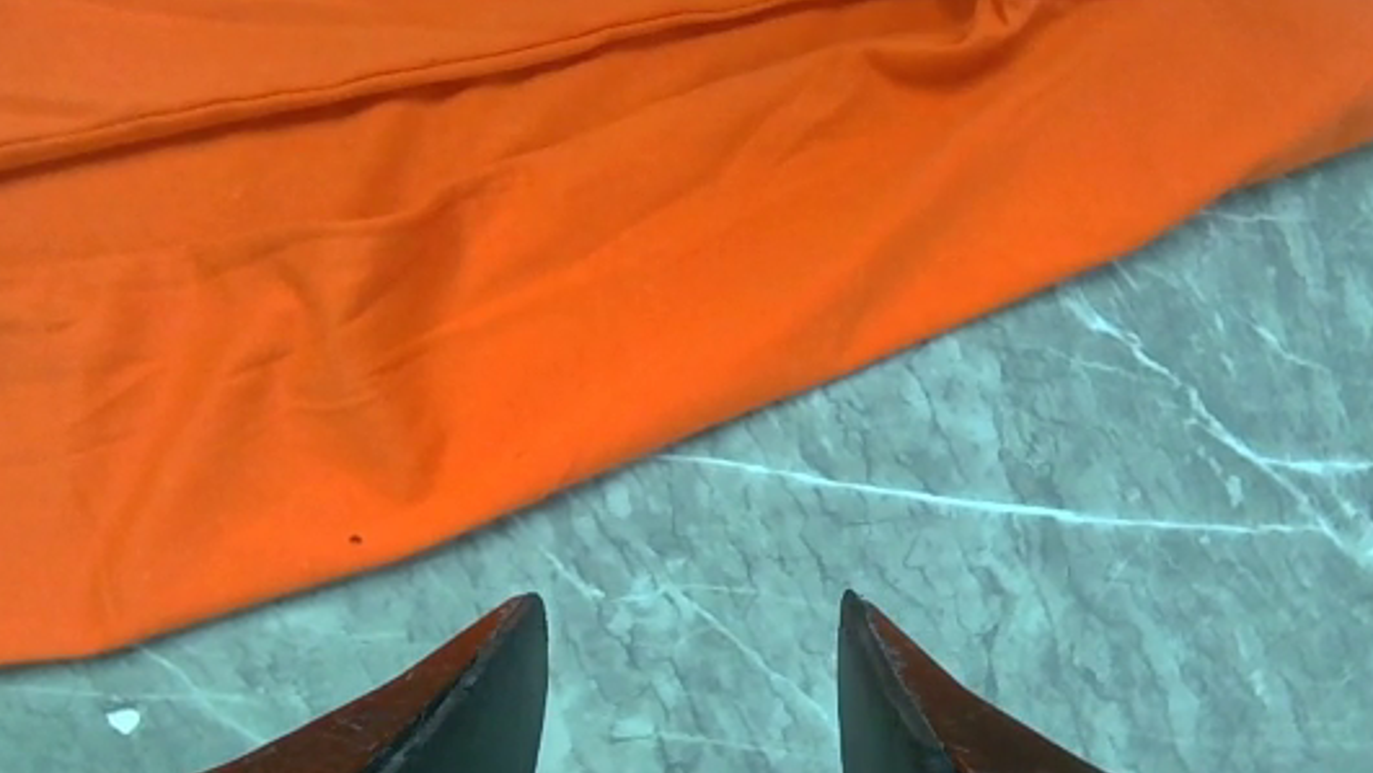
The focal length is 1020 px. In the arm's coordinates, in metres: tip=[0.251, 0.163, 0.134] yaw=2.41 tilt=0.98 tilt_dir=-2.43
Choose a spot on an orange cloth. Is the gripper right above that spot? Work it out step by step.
Orange cloth: at (321, 221)
Where the gripper would land: (622, 609)
Offset right in the image ≈ -0.079 m
Offset up in the image ≈ 0.100 m
Image right, in the arm's axes = (cos(yaw), sin(yaw)) = (cos(2.41), sin(2.41)) = (-0.744, 0.668)
Image up, in the arm's axes = (-sin(yaw), cos(yaw)) = (-0.668, -0.744)
Move = offset right × image right + offset up × image up = -0.079 × (-0.744, 0.668) + 0.100 × (-0.668, -0.744) = (-0.008, -0.127) m
Target = tip + move = (0.251, 0.163) + (-0.008, -0.127) = (0.243, 0.036) m
Length of the move = √((-0.008)² + (-0.127)²) = 0.127 m
Lined up (within 0.02 m)? 0.127 ≥ 0.02, so no
